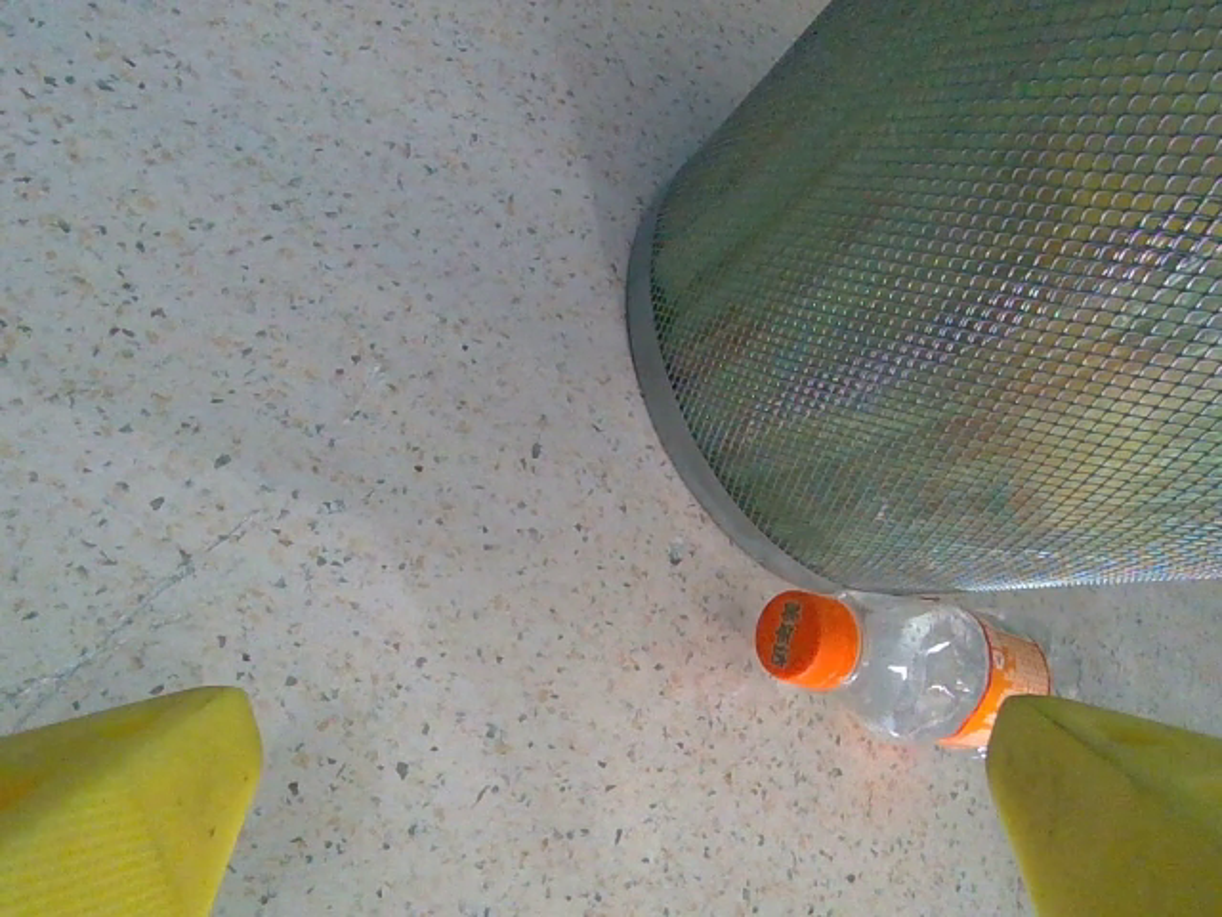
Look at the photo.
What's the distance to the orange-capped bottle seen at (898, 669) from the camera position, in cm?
About 25.3 cm
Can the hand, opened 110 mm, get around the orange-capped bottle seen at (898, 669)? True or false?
True
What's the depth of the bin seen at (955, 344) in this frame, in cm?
About 18.9 cm
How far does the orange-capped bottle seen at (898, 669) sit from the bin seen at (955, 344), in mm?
About 120 mm
